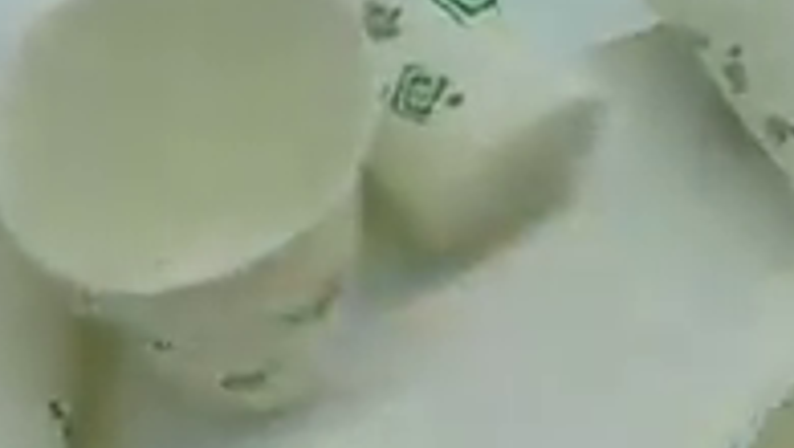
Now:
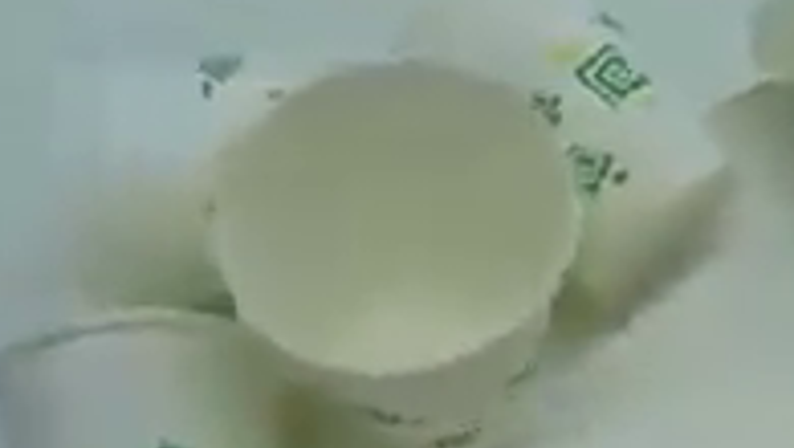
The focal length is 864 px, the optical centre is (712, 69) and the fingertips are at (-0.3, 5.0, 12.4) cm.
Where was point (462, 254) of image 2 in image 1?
[244, 165]
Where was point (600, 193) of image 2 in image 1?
[431, 118]
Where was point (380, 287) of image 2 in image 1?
[156, 195]
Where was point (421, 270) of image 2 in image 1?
[201, 180]
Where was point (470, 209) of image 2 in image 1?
[258, 114]
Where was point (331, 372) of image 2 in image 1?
[58, 278]
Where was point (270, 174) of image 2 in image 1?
[56, 61]
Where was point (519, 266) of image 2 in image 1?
[298, 182]
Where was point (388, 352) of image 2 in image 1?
[143, 266]
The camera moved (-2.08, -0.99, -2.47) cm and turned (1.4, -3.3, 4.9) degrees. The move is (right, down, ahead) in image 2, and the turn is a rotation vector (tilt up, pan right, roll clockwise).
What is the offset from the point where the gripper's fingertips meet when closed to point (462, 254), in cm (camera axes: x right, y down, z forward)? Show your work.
In image 1: (244, 165)
Lens distortion: too large to triangulate
Estimated depth ≈ 15.1 cm
Right of the camera ≈ -4.6 cm
Down from the camera ≈ 3.4 cm
From the fingertips = (right, down, depth) - fingertips = (-4.6, 3.4, 15.1) - (-0.3, 5.0, 12.4) = (-4.3, -1.6, 2.7) cm
If I closed now, would that point be between the fingertips? no
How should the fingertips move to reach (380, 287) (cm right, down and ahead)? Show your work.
In image 1: (156, 195)
Lens distortion: too large to triangulate
Estimated depth ≈ 14.2 cm
Right of the camera ≈ -5.9 cm
Down from the camera ≈ 3.9 cm
From the fingertips = (right, down, depth) - fingertips = (-5.9, 3.9, 14.2) - (-0.3, 5.0, 12.4) = (-5.6, -1.1, 1.8) cm
If I closed now, would that point be between the fingertips? no
